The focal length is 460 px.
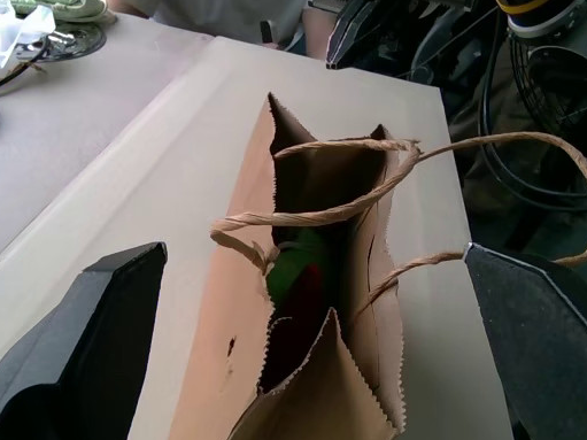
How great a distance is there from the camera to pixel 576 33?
383 mm

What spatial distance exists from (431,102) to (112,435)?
0.684 meters

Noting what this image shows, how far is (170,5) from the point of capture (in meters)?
0.900

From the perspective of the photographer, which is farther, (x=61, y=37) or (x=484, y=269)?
(x=61, y=37)

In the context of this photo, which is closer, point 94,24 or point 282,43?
point 94,24

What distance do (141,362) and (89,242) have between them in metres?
0.289

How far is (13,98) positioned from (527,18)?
1.664 ft

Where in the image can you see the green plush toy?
(296, 267)

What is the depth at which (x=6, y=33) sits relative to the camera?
502mm

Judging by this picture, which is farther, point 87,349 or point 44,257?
point 44,257

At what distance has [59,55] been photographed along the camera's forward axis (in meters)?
0.574

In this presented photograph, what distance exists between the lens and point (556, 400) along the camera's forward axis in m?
0.071

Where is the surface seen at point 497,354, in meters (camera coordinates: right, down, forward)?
(0.040, 0.027, 0.089)

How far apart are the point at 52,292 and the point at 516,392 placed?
298 millimetres

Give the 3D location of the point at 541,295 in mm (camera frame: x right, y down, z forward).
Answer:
(41, 13, 76)

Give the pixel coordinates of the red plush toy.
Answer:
(294,316)

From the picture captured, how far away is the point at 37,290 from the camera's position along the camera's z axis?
298 millimetres

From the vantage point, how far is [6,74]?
0.477m

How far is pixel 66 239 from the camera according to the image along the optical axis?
0.339 meters
